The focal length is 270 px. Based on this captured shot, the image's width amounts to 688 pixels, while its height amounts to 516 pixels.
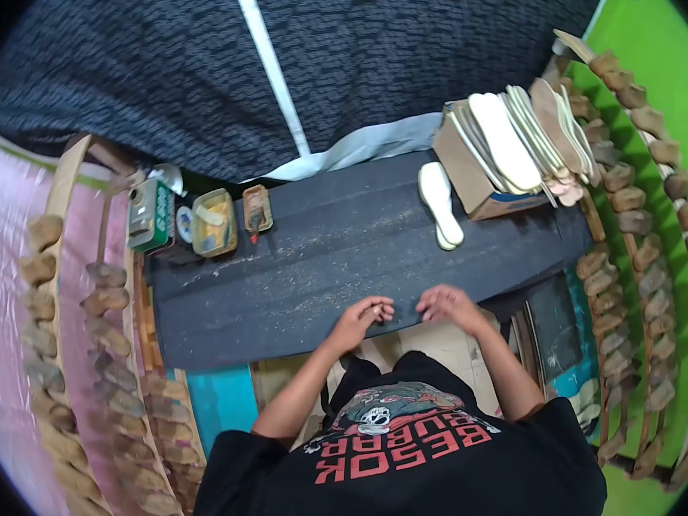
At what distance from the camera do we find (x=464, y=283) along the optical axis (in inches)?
24.92

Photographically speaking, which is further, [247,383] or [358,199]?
[247,383]

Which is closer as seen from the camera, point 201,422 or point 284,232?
point 284,232

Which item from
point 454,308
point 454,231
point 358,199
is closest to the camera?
point 454,308

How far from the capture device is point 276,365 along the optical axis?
4.499ft

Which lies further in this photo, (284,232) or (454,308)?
(284,232)

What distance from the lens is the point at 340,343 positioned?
1.616ft

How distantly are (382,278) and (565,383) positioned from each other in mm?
973

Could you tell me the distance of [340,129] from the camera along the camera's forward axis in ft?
2.453

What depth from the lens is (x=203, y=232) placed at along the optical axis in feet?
2.281

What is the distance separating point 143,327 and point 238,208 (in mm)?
507

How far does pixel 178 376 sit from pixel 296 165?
77.1 centimetres

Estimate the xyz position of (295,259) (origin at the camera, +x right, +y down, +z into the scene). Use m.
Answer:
(-0.128, 0.004, 0.693)

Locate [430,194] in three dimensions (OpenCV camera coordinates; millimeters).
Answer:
(230, -170, 671)

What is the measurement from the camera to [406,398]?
351mm

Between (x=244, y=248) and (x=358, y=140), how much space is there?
0.519m

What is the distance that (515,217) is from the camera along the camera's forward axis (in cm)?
65.4

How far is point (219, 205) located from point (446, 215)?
642mm

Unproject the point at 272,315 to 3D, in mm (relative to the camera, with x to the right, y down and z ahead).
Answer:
(-183, 145, 648)

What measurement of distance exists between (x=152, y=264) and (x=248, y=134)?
0.538 meters

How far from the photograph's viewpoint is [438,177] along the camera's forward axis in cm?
67.6

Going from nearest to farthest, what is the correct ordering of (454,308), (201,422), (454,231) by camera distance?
1. (454,308)
2. (454,231)
3. (201,422)

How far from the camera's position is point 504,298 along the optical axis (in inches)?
43.58
